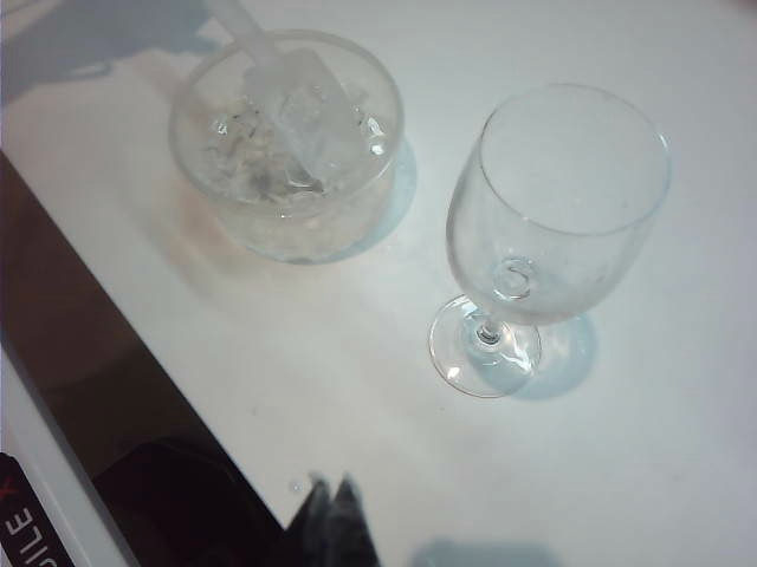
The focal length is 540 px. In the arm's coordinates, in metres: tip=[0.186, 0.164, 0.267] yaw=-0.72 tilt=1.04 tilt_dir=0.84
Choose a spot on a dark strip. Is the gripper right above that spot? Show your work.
Dark strip: pixel (107, 390)
Going straight down, the gripper lands at: (368, 545)
Gap right in the picture ≈ -0.199 m
Gap up in the picture ≈ 0.101 m
Picture right, in the arm's axes = (cos(yaw), sin(yaw)) = (cos(-0.72), sin(-0.72)) = (0.752, -0.659)
Picture up, in the arm's axes = (-sin(yaw), cos(yaw)) = (0.659, 0.752)
Move = gap right × picture right + gap up × picture up = -0.199 × (0.752, -0.659) + 0.101 × (0.659, 0.752) = (-0.083, 0.207) m
New position = tip + move = (0.186, 0.164) + (-0.083, 0.207) = (0.103, 0.371) m
Length of the move = √((-0.083)² + 0.207²) = 0.223 m
Lined up (within 0.02 m)? 0.223 ≥ 0.02, so no
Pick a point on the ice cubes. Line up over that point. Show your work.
Ice cubes: pixel (237, 149)
Going straight down, the gripper lands at: (368, 545)
Gap right in the picture ≈ -0.108 m
Gap up in the picture ≈ 0.267 m
Picture right, in the arm's axes = (cos(yaw), sin(yaw)) = (cos(-0.72), sin(-0.72)) = (0.752, -0.659)
Picture up, in the arm's axes = (-sin(yaw), cos(yaw)) = (0.659, 0.752)
Move = gap right × picture right + gap up × picture up = -0.108 × (0.752, -0.659) + 0.267 × (0.659, 0.752) = (0.095, 0.272) m
New position = tip + move = (0.186, 0.164) + (0.095, 0.272) = (0.281, 0.436) m
Length of the move = √(0.095² + 0.272²) = 0.288 m
Already lined up (within 0.02 m)? 0.288 ≥ 0.02, so no
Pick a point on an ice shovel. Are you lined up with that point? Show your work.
Ice shovel: pixel (303, 106)
Going straight down, the gripper lands at: (368, 545)
Gap right in the picture ≈ -0.056 m
Gap up in the picture ≈ 0.282 m
Picture right, in the arm's axes = (cos(yaw), sin(yaw)) = (cos(-0.72), sin(-0.72)) = (0.752, -0.659)
Picture up, in the arm's axes = (-sin(yaw), cos(yaw)) = (0.659, 0.752)
Move = gap right × picture right + gap up × picture up = -0.056 × (0.752, -0.659) + 0.282 × (0.659, 0.752) = (0.144, 0.249) m
New position = tip + move = (0.186, 0.164) + (0.144, 0.249) = (0.330, 0.413) m
Length of the move = √(0.144² + 0.249²) = 0.288 m
Lined up (within 0.02 m)? 0.288 ≥ 0.02, so no
